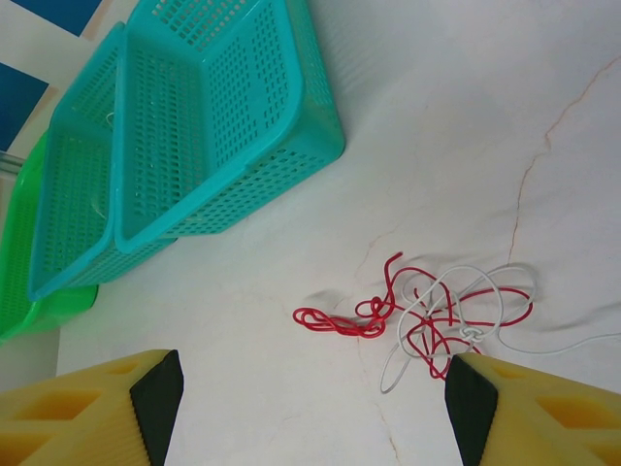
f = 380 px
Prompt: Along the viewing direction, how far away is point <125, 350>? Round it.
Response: roughly 54 cm

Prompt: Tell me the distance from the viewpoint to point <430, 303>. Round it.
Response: roughly 27 cm

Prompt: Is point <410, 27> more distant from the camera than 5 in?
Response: yep

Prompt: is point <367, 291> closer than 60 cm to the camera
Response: yep

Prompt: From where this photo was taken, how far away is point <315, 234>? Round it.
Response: roughly 35 cm

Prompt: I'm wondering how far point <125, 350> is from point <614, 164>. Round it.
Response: roughly 58 cm

